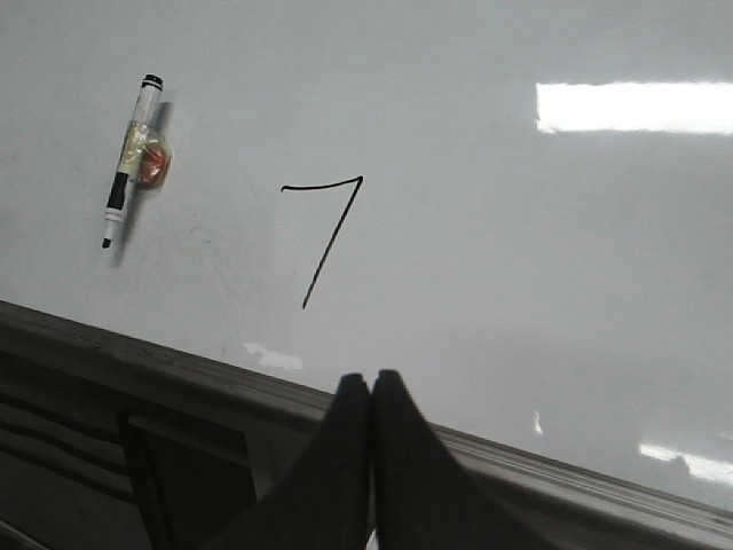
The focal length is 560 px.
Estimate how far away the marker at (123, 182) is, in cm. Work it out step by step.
Real size ≈ 13.8 cm
Edges: (106, 247), (154, 75)
Apparent size = sqrt((154 - 106)^2 + (247 - 75)^2) = 179 px
Distance from the camera = focal length * real size / apparent size = 560 * 13.8 / 179 = 43.2 cm
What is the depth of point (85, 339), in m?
0.43
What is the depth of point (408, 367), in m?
0.33
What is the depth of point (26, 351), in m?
0.48
